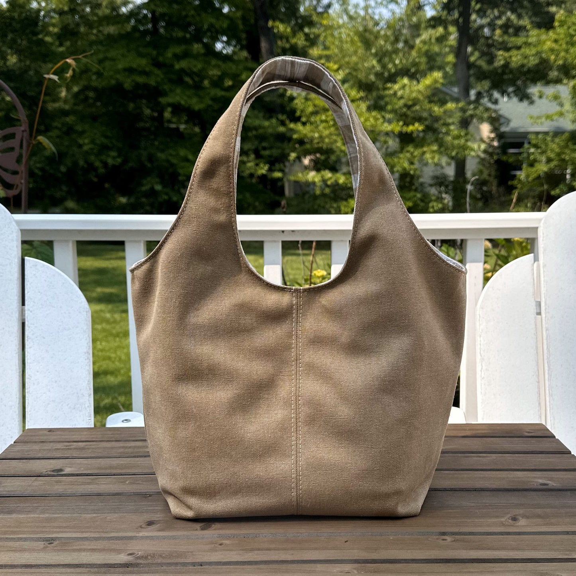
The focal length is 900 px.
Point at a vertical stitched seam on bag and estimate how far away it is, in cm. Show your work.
Position in the image: (293, 404)
Edge pixels: (293, 292), (293, 513)
Size in pixels = 513 - 292 = 221 px
Real size ≈ 25.2 cm
Distance from the camera = focal length × real size / size in pixels = 900 × 25.2 / 221 = 102.6 cm
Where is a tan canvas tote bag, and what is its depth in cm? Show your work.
Position in the image: (297, 347)
Edge pixels: (287, 57), (301, 513)
Size in pixels = √((301 - 287)² + (513 - 57)²) = 456 px
Real size ≈ 51.7 cm
Distance from the camera = focal length × real size / size in pixels = 900 × 51.7 / 456 = 102.0 cm
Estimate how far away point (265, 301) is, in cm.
100.6
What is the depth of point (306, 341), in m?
1.014
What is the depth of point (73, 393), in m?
1.529
